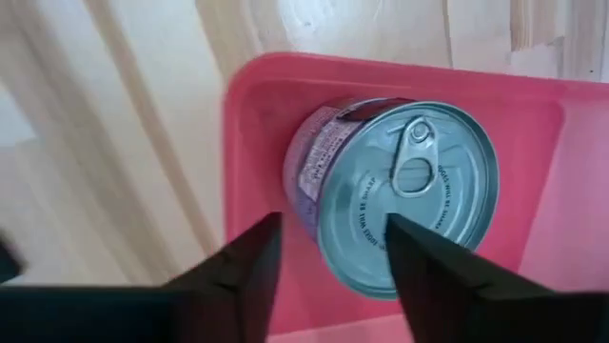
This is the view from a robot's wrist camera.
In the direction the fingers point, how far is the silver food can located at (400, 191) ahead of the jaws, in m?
0.014 meters
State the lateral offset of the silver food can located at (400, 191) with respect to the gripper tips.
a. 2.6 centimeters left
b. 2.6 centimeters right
b
